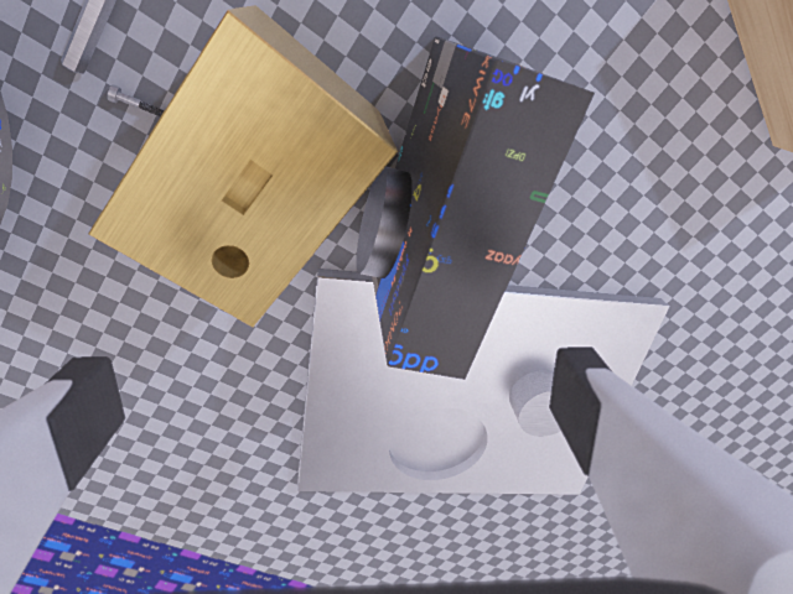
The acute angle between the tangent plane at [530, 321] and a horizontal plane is 0°.
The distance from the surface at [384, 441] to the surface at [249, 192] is 16.8 cm.
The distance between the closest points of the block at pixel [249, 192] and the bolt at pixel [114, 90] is 0.3 cm.
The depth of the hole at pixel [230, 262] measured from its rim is 1.4 cm.
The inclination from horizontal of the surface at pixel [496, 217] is 0°.
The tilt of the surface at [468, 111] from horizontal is 90°.
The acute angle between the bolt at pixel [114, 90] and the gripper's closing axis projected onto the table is 25°.
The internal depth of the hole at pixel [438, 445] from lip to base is 0.6 cm.
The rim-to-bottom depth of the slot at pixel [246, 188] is 0.5 cm.
